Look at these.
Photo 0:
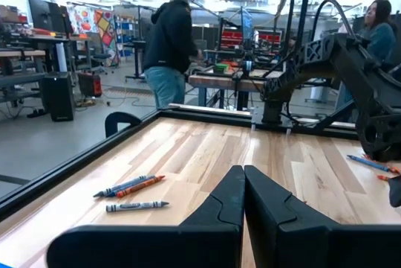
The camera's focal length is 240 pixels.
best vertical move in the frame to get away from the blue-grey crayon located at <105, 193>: up
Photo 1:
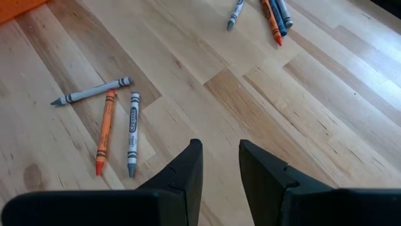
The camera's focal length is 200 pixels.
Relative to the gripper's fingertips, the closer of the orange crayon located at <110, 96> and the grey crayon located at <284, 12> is the orange crayon.
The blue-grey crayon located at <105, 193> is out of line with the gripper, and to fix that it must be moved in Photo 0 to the right.
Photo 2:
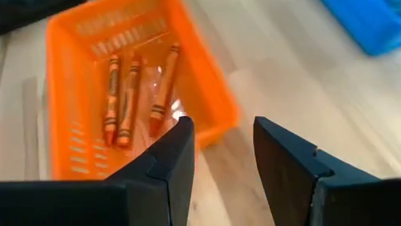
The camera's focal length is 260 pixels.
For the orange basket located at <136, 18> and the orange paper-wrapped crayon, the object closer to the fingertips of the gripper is the orange paper-wrapped crayon.
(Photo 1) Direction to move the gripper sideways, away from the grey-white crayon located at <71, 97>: right.
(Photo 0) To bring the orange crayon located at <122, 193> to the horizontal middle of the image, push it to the right.
